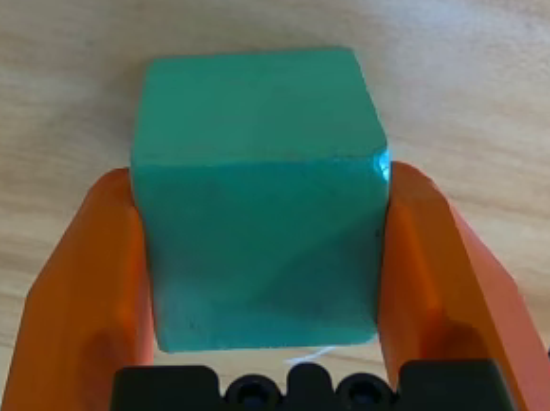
The estimated width of the green block is 4.2 centimetres.
